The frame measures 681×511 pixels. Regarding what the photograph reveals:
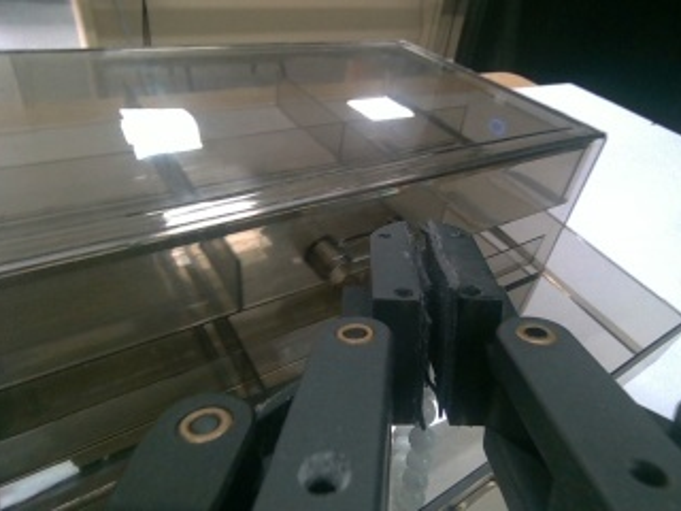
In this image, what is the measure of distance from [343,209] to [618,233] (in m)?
0.285

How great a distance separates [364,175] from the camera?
13.1 cm

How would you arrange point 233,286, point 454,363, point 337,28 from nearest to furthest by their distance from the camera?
point 454,363 → point 233,286 → point 337,28

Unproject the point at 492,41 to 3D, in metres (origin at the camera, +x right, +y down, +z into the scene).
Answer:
(0.468, -0.657, 1.384)

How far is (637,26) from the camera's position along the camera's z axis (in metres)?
1.055

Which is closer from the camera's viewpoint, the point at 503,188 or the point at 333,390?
the point at 333,390

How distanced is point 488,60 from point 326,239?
1492 mm

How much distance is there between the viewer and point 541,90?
1.896 ft

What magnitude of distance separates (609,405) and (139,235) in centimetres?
9.1

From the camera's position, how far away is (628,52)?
3.559ft

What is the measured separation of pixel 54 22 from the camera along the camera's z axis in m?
2.669

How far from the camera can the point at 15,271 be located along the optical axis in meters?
0.089

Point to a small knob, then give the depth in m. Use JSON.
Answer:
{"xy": [326, 258], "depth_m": 0.125}

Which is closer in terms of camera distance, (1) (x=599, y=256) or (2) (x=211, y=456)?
(2) (x=211, y=456)

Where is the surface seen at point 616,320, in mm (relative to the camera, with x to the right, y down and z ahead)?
(114, 27, 182)

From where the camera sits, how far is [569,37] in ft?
4.036

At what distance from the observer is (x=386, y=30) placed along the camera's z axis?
1.573 meters

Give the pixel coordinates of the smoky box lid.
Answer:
[239, 118]

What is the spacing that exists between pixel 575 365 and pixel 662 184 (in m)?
0.436
